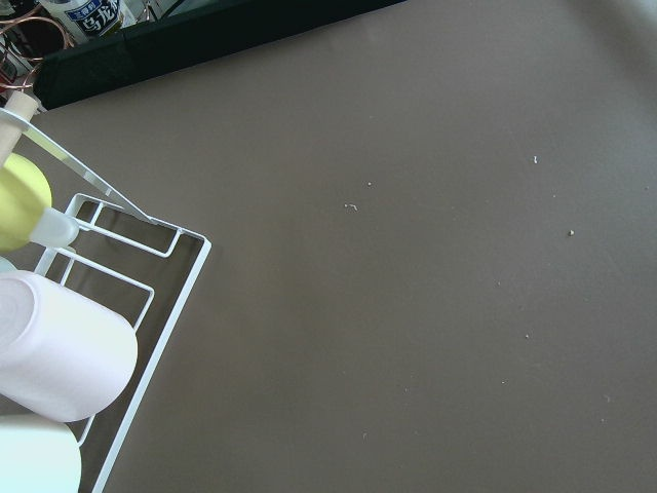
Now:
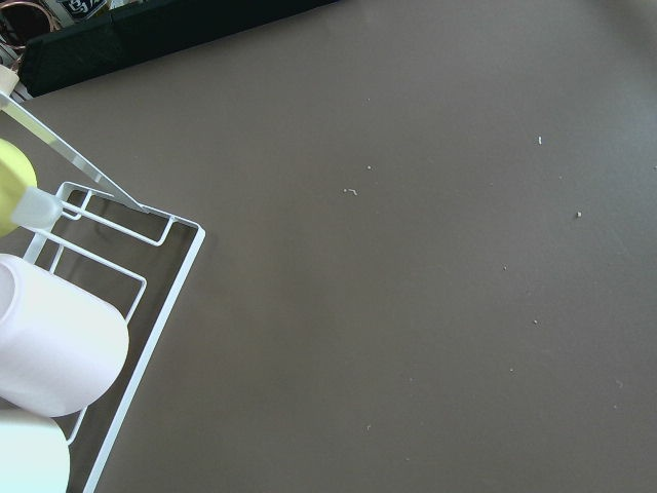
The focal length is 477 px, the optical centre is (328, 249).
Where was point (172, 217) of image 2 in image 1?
[180, 229]
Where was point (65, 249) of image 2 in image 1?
[75, 262]
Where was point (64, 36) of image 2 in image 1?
[78, 53]
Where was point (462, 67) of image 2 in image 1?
[461, 86]
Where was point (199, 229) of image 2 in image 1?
[205, 241]
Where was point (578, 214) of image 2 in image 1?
[571, 232]
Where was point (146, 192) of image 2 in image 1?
[153, 205]
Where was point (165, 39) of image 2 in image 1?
[175, 56]
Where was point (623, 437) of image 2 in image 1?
[609, 448]
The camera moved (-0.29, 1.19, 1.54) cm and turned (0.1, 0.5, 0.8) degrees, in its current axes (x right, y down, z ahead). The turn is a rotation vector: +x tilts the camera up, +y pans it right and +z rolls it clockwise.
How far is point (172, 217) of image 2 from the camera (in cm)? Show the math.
In image 1: (180, 229)
Lens distortion: small
With the camera's turn undone = (180, 229) rotated by (-0.1, -0.5, -0.8) degrees = (175, 232)
Disparity in y = 232 − 217 = 15 px
Pixels from centre = 232 − 249 = -17 px
Depth = (focal length × move down − pixels from centre × move ahead) / disparity = (477 × 1.19 − (-17) × 1.54) / 15 = (567.63 − (-26.18)) / 15 = 593.81 / 15 = 39.6 cm
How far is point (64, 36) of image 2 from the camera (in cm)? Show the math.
In image 1: (78, 53)
Lens distortion: small
With the camera's turn undone = (78, 53) rotated by (-0.1, -0.5, -0.8) degrees = (70, 57)
Disparity in y = 57 − 36 = 21 px
Pixels from centre = 57 − 249 = -192 px
Depth = (focal length × move down − pixels from centre × move ahead) / disparity = (477 × 1.19 − (-192) × 1.54) / 21 = (567.63 − (-295.68)) / 21 = 863.31 / 21 = 41.1 cm
